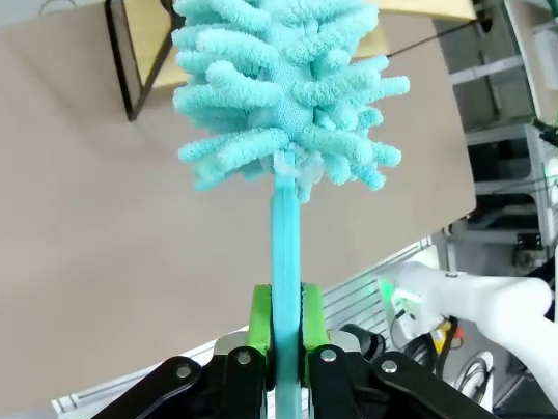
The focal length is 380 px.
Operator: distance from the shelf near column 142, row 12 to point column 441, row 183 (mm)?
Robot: 752
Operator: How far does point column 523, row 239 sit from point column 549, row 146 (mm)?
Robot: 488
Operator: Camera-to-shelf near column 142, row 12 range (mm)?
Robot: 390
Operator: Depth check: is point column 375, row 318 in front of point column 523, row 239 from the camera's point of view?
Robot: yep
